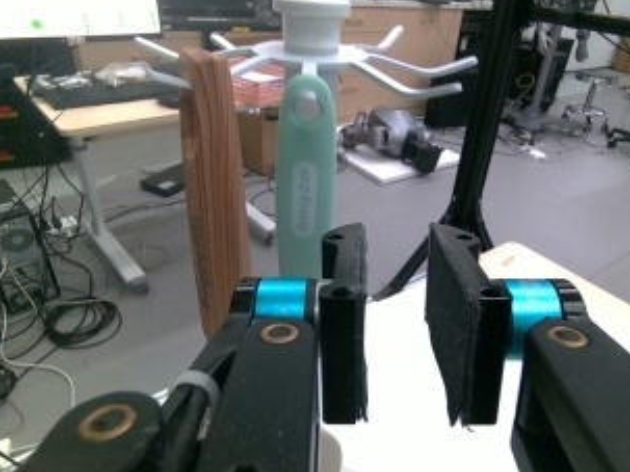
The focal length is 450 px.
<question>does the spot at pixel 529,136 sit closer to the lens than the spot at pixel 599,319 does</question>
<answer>Nope.</answer>
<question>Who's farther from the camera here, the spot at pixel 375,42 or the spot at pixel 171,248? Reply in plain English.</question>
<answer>That's the spot at pixel 375,42.</answer>
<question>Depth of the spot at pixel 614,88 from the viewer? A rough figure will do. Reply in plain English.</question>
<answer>Roughly 4.2 m.</answer>
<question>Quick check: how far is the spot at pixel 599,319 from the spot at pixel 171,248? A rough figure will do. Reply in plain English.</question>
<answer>About 1.6 m, straight-line.</answer>
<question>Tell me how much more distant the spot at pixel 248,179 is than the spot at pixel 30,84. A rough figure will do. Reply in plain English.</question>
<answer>It's 0.9 m farther away.</answer>
